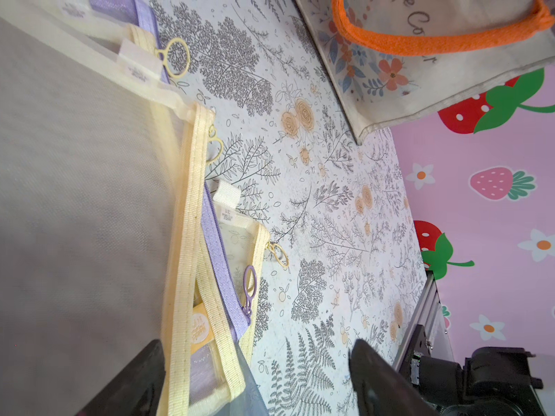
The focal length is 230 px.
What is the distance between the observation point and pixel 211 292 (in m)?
0.139

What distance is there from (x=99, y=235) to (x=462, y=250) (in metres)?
0.702

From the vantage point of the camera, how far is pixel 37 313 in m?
0.097

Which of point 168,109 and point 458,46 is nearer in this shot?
point 168,109

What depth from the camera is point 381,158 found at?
1.586 ft

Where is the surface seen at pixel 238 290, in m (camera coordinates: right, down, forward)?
(-0.031, 0.061, 0.179)

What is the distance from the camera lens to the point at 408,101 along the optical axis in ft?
1.075

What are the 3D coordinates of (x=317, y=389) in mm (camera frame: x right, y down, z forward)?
(38, 168, 227)

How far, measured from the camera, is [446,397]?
34.4 centimetres

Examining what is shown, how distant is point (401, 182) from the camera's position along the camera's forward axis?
0.558 m

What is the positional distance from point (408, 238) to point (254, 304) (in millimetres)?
455

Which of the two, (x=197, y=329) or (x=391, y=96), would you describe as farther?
(x=391, y=96)

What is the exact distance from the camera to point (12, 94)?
10.5 cm

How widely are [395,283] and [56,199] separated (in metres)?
0.467

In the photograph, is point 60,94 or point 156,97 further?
point 156,97

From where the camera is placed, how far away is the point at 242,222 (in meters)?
0.190

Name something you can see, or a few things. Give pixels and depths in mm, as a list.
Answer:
- big cream-edged pouch (44, 180): 107 mm

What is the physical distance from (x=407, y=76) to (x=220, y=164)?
0.255m
